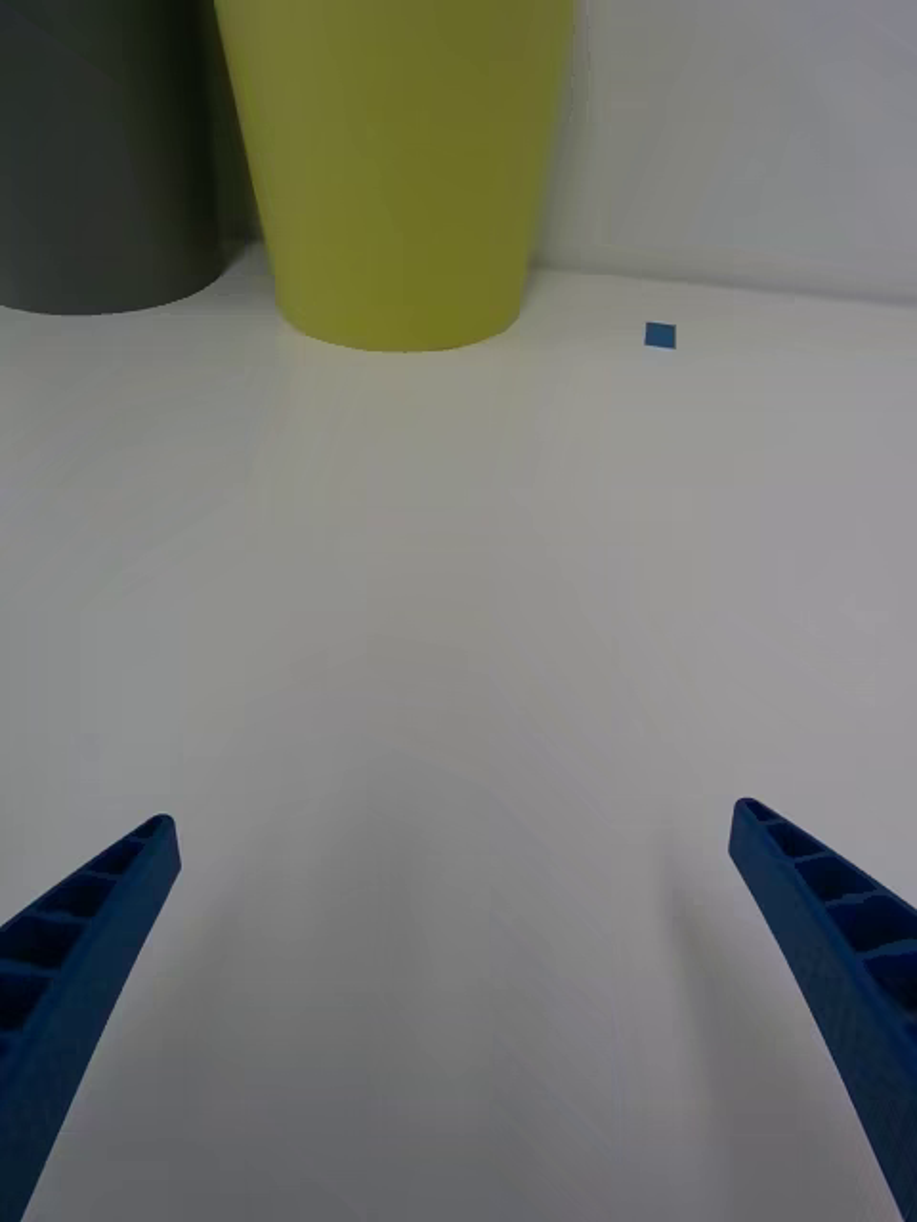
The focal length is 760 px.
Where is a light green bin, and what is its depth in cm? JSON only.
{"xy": [404, 161], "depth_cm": 36.5}
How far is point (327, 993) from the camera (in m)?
0.17
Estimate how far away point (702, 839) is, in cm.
21.0
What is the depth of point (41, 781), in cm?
21.4
